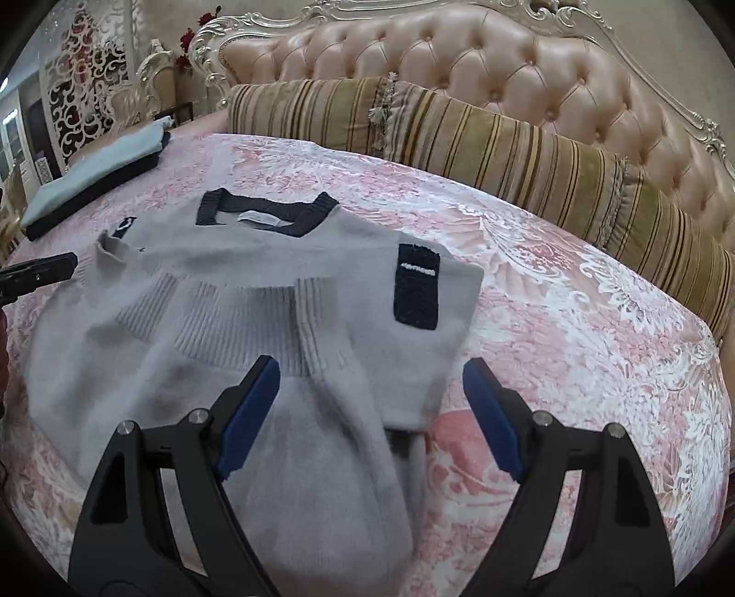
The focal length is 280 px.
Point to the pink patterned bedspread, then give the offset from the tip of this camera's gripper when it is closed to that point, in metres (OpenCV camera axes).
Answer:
(574, 331), offset (0.160, -0.001, 0.052)

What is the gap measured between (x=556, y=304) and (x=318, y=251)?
195 millimetres

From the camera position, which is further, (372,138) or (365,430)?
(372,138)

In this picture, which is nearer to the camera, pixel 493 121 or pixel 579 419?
pixel 579 419

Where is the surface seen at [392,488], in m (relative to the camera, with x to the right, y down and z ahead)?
(0.009, 0.085, 0.097)

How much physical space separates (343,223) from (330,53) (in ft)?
2.426

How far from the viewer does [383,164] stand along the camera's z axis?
13.00 inches

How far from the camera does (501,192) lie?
1.519 ft

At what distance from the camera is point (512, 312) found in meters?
0.192

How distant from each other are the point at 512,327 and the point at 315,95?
661 millimetres

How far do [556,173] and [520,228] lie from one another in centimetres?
28.2

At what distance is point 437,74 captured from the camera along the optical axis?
21.06 inches

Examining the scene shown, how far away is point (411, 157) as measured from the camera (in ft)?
1.699

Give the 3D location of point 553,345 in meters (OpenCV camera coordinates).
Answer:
(0.132, 0.043, 0.173)

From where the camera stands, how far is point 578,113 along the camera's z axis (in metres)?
0.421

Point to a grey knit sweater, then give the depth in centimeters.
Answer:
(257,275), 17.8 centimeters

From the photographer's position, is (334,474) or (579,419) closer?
(334,474)

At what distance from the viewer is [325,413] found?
0.389 ft

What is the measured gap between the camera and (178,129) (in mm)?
663
